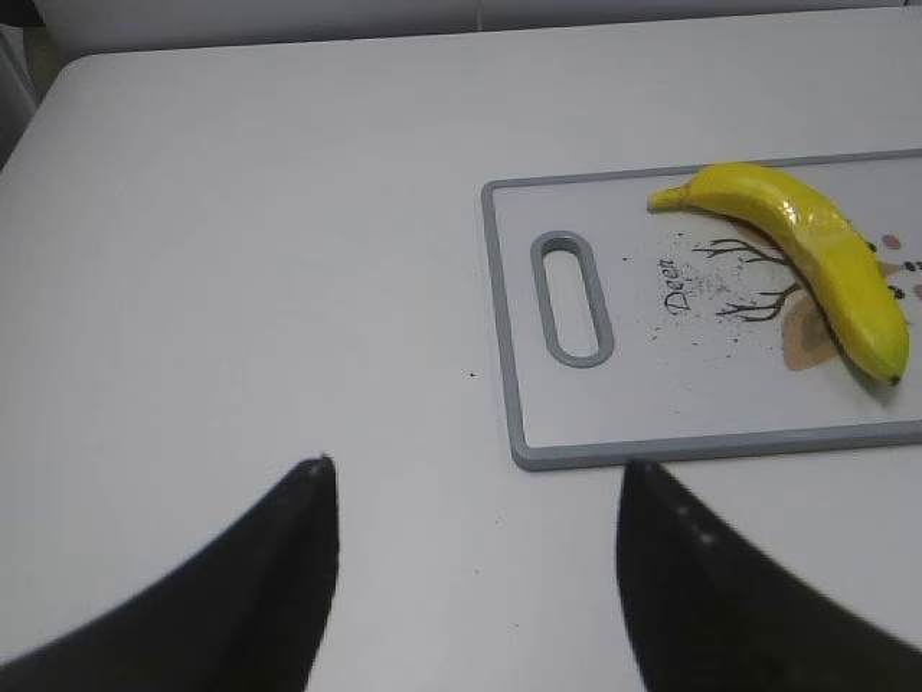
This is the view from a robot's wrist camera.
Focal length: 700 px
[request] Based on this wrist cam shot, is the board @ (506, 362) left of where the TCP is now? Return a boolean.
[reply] false
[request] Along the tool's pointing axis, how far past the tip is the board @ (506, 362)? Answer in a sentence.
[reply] Projected onto the approach axis, the distance from the fingertips to the board @ (506, 362) comes to 27.5 centimetres.
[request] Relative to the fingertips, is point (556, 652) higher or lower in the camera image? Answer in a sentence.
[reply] In the camera image, point (556, 652) appears lower than the fingertips.
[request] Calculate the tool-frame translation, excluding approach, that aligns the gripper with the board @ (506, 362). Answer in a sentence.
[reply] In the tool frame, pointing the fingers straight at the board @ (506, 362) calls for a shift of 2.0 centimetres to the right and 9.2 centimetres down.
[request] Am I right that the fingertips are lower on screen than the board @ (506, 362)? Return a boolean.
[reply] True.
